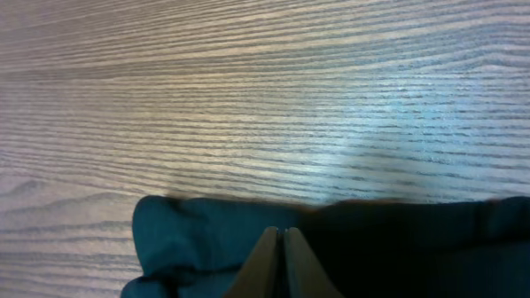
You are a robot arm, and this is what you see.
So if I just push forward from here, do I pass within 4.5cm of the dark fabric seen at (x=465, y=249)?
no

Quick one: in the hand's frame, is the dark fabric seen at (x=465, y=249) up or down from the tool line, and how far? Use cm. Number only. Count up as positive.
-2.2

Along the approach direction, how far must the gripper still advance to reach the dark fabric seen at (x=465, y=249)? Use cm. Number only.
1.8

